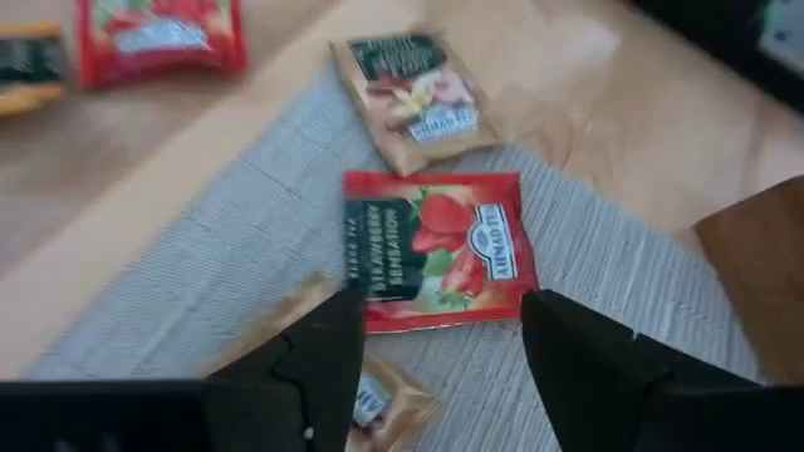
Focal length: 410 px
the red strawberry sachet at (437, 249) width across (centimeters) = 7
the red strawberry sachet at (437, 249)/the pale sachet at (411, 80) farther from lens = pale sachet
